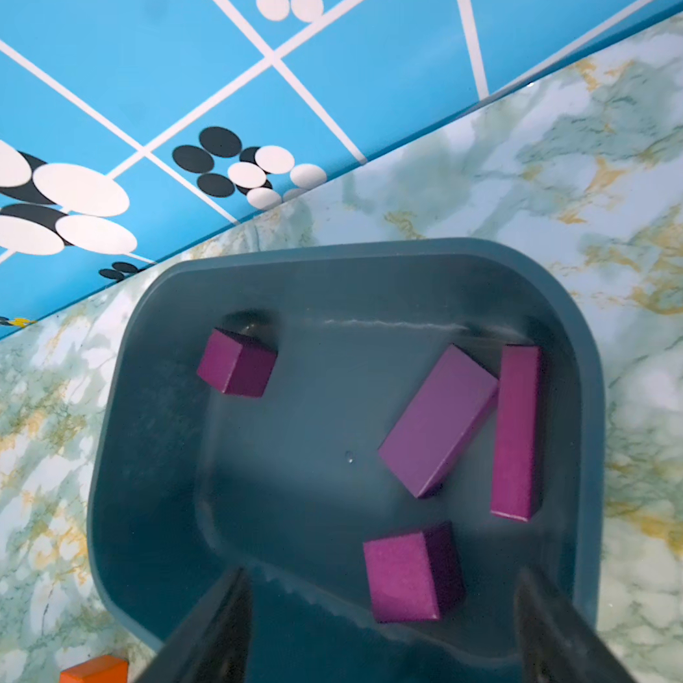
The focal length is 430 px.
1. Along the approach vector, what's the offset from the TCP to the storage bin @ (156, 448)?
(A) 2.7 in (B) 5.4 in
(B) 5.4 in
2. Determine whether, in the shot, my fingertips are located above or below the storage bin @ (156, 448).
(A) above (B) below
(B) below
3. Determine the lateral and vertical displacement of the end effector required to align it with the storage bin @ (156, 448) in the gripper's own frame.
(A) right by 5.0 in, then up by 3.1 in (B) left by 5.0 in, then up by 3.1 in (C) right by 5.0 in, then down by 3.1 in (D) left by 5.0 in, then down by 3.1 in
(D) left by 5.0 in, then down by 3.1 in
